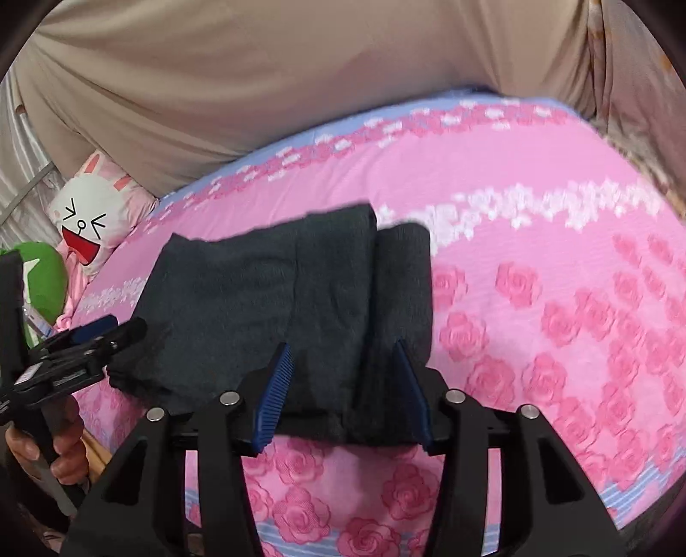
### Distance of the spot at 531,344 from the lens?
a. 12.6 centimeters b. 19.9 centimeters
a. 12.6 centimeters

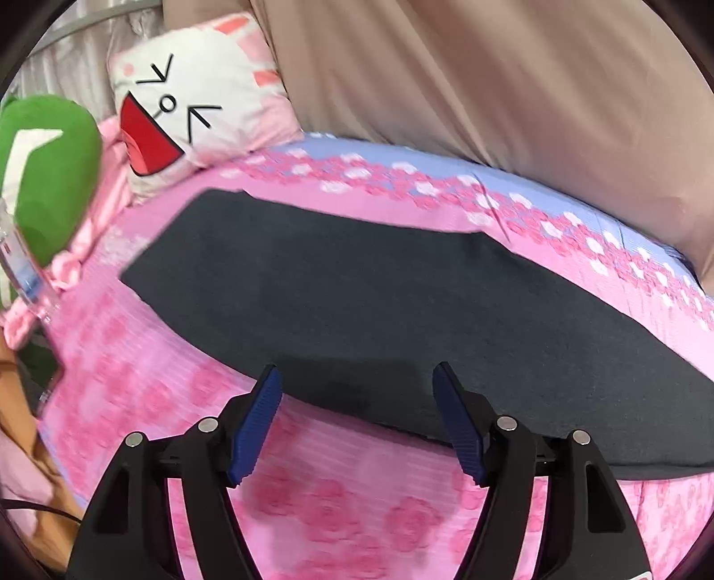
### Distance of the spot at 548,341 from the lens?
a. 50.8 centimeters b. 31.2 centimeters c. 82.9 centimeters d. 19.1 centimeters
d. 19.1 centimeters

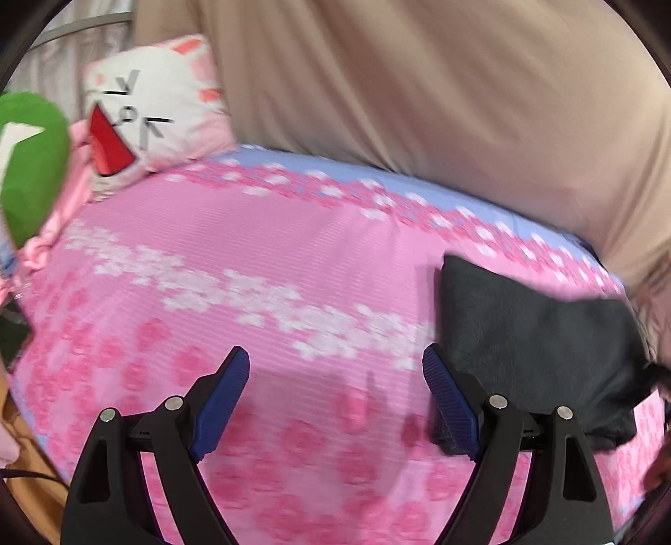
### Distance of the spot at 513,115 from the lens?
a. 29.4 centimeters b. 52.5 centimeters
a. 29.4 centimeters

